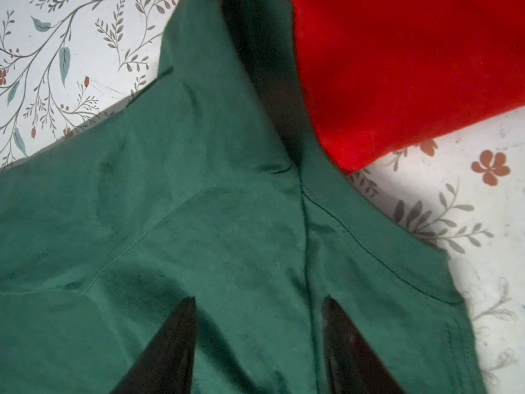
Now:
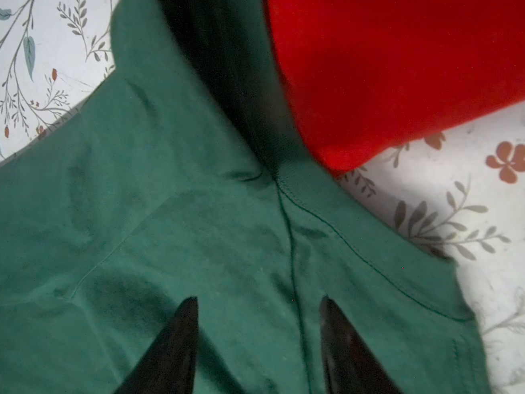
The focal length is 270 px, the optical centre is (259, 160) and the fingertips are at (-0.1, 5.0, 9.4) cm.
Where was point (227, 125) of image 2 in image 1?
[267, 122]
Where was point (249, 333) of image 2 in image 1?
[262, 325]
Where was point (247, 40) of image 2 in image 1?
[274, 57]
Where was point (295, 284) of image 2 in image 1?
[308, 277]
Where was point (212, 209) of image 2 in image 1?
[234, 206]
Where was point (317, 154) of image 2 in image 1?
[331, 156]
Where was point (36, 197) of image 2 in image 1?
[64, 189]
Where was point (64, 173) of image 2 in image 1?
[95, 168]
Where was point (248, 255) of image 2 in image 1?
[265, 250]
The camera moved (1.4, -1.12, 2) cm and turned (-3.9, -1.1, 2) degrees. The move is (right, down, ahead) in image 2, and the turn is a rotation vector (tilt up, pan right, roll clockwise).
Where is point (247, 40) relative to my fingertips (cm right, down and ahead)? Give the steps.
Same point in image 1: (274, 57)
Lens distortion: small
Without the rotation = (274, 57) rotated by (3.9, 1.1, -2) degrees = (276, 35)
Shift in x = 276 - 247 = 29 px
Pixels from centre = 276 - 259 = 17 px
Depth = (focal length × move right - pixels from centre × move ahead) / shift = (270 × 1.4 - 17 × 2) / 29 = (378 - 34) / 29 = 344 / 29 = 11.9 cm
Right of the camera ≈ -0.5 cm
Down from the camera ≈ -4.9 cm
From the fingertips = (right, down, depth) - fingertips = (-0.5, -4.9, 11.9) - (-0.1, 5.0, 9.4) = (-0.4, -9.9, 2.5) cm
Would closing now pinch that exact spot? no
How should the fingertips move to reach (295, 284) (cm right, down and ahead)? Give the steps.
Same point in image 1: (308, 277)
Lens distortion: small
Without the rotation = (308, 277) rotated by (3.9, 1.1, -2) degrees = (316, 254)
Shift in y = 254 - 284 = -30 px
Pixels from centre = 254 - 160 = 94 px
Depth = (focal length × move down - pixels from centre × move ahead) / shift = (270 × (-1.12) - 94 × 2) / (-30) = (-302.4 - 188) / (-30) = -490.4 / (-30) = 16.3 cm
Right of the camera ≈ 2.2 cm
Down from the camera ≈ 7.0 cm
From the fingertips = (right, down, depth) - fingertips = (2.2, 7.0, 16.3) - (-0.1, 5.0, 9.4) = (2.3, 2.0, 6.9) cm
Would closing now pinch that exact spot? no
